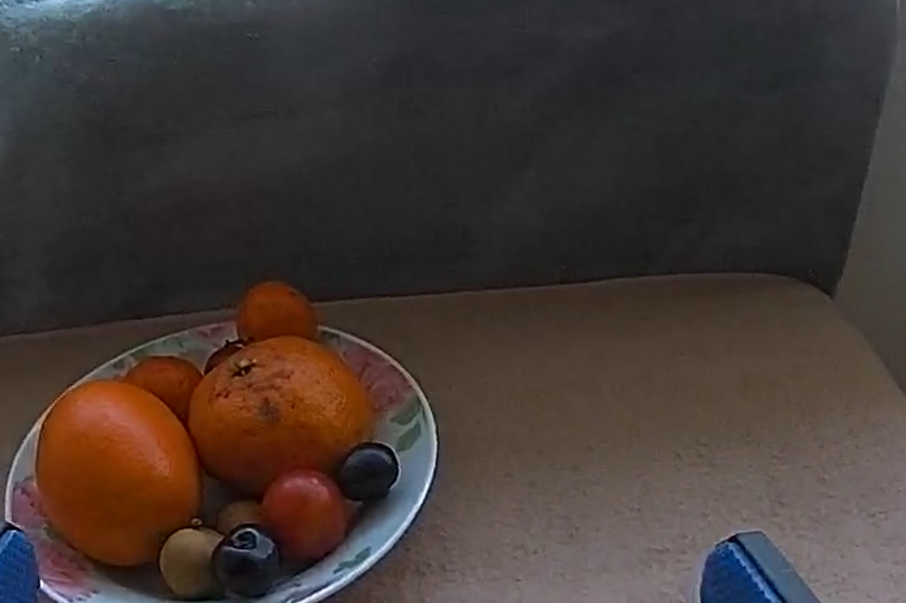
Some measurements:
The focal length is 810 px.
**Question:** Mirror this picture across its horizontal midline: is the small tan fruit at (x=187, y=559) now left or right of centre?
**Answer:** Left

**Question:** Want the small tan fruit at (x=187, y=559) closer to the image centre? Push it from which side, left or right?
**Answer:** Left

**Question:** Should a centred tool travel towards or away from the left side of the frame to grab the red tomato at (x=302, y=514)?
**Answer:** Towards

